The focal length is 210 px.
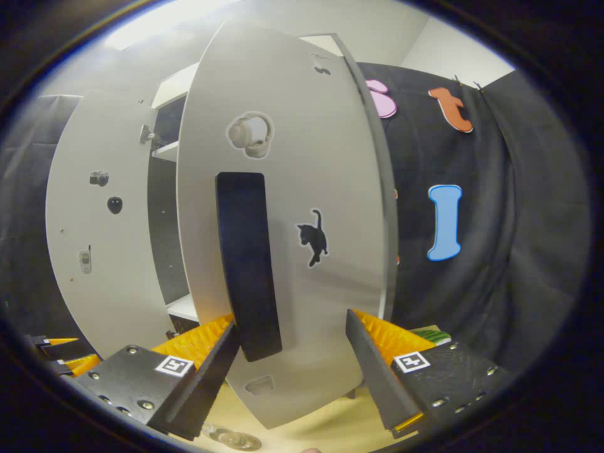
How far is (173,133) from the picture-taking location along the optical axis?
1.399 ft

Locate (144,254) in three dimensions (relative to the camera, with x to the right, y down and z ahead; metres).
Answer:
(-0.350, 0.069, 0.340)

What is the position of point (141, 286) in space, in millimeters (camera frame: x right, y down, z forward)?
(-350, 148, 316)

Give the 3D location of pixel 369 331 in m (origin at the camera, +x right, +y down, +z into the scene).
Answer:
(0.045, 0.076, 0.108)

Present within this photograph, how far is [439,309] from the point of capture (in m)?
0.586

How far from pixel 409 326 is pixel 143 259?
912 mm

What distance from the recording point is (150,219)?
0.383 metres

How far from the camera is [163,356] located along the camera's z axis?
0.193 ft

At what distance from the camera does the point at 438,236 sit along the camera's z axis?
56.9 centimetres

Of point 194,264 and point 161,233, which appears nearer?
point 194,264

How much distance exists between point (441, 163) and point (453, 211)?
0.624 feet

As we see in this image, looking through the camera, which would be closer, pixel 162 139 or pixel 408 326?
pixel 162 139

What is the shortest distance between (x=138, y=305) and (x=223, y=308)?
0.358 meters

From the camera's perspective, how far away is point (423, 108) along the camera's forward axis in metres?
0.516

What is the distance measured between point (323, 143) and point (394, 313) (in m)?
0.716

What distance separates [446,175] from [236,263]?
2.375ft

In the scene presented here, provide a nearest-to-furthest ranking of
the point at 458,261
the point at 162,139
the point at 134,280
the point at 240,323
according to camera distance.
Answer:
the point at 240,323, the point at 134,280, the point at 162,139, the point at 458,261

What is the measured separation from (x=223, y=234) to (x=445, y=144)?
2.545 feet

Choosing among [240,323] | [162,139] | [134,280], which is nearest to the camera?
[240,323]

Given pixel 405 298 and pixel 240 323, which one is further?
pixel 405 298

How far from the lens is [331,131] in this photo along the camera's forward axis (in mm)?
198

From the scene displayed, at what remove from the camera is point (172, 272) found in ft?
1.470

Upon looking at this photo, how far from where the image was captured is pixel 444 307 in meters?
0.580
